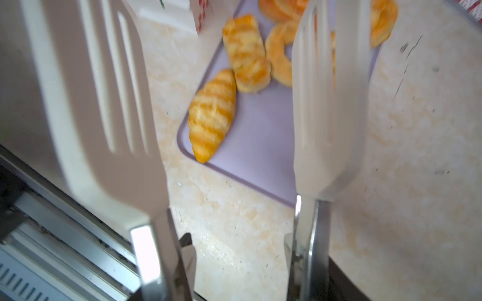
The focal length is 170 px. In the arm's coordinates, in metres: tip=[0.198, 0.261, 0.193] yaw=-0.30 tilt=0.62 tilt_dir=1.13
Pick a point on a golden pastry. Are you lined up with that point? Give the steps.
Golden pastry: at (241, 36)
Going straight down, the gripper lands at: (231, 197)
Offset right in the picture ≈ 0.012 m
Offset up in the picture ≈ 0.226 m
Picture right, in the arm's axes = (cos(yaw), sin(yaw)) = (cos(-0.30), sin(-0.30)) = (0.955, -0.296)
Picture up, in the arm's axes = (-sin(yaw), cos(yaw)) = (0.296, 0.955)
Move = offset right * picture right + offset up * picture up = 0.012 * (0.955, -0.296) + 0.226 * (0.296, 0.955) = (0.078, 0.212) m
New position = tip + move = (0.198, 0.261) + (0.078, 0.212) = (0.276, 0.473) m
Length of the move = sqrt(0.078^2 + 0.212^2) = 0.226 m
Lined up (within 0.02 m)? 0.226 >= 0.02, so no
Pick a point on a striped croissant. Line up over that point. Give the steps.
Striped croissant: at (211, 108)
Going straight down, the gripper lands at: (231, 197)
Offset right in the picture ≈ -0.030 m
Offset up in the picture ≈ 0.121 m
Picture right, in the arm's axes = (cos(yaw), sin(yaw)) = (cos(-0.30), sin(-0.30)) = (0.955, -0.296)
Picture up, in the arm's axes = (-sin(yaw), cos(yaw)) = (0.296, 0.955)
Move = offset right * picture right + offset up * picture up = -0.030 * (0.955, -0.296) + 0.121 * (0.296, 0.955) = (0.007, 0.124) m
New position = tip + move = (0.198, 0.261) + (0.007, 0.124) = (0.205, 0.385) m
Length of the move = sqrt(0.007^2 + 0.124^2) = 0.124 m
Lined up already (within 0.02 m)? 0.124 >= 0.02, so no
